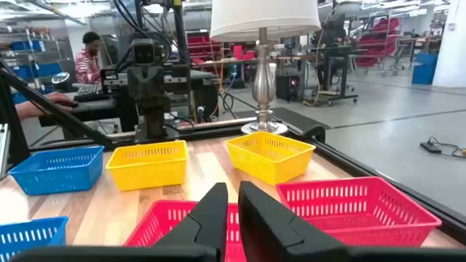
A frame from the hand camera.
Question: After a 70 centimeters push forward along its pointing axis, is the end effector still shy of the yellow basket at <146, 166>?
Answer: nope

Question: The yellow basket at <146, 166> sideways from the fingers: how far?
Answer: left 13.0 centimeters

Question: Quick one: lateral offset from the jaws to the red basket at <356, 208>?
Answer: right 20.2 centimeters

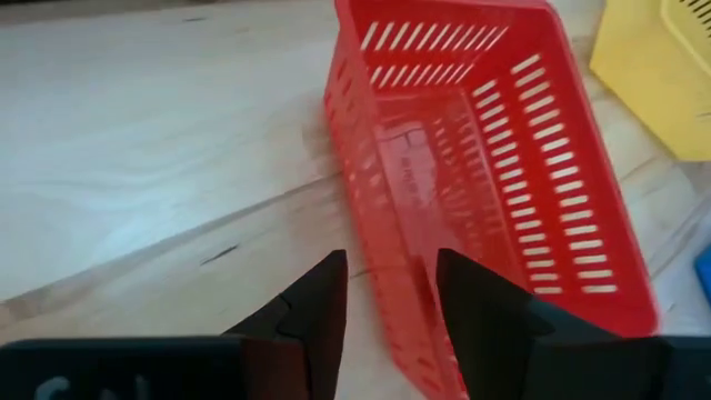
Question: After a 4.1 centimeters push forward along its pointing axis, is the end effector still shy of the red basket at <480, 178>?
Answer: yep

Question: The red basket at <480, 178> sideways from the fingers: how far?
Answer: right 5.6 centimeters

Question: Quick one: lateral offset from the jaws to the yellow basket at <650, 61>?
Answer: right 18.5 centimeters

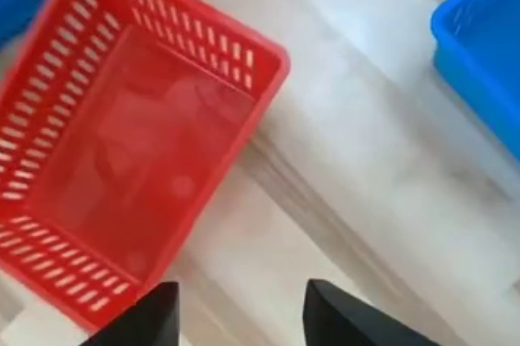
Question: After a 30 centimeters push forward along its pointing axis, is the end effector still shy of the red basket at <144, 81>?
Answer: nope

Question: The red basket sideways from the fingers: how far?
Answer: left 4.3 centimeters

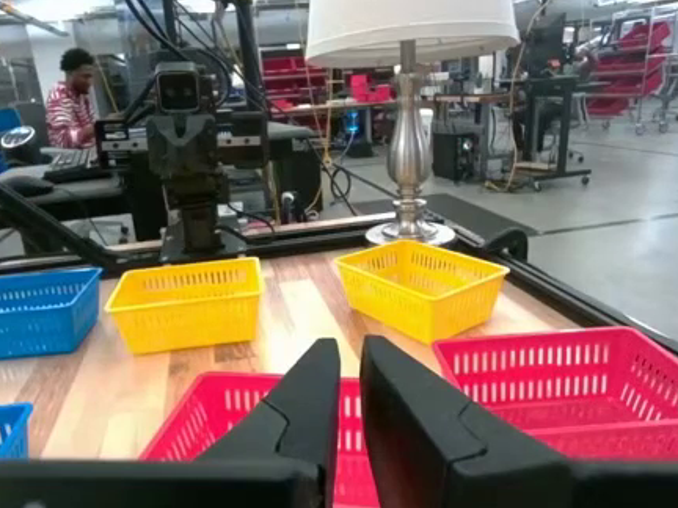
Question: After a 20 centimeters push forward along its pointing axis, is the end effector still shy of the yellow basket at <182, 306>?
Answer: yep

Question: The red basket at <587, 388> sideways from the fingers: how far?
Answer: right 20.2 centimeters

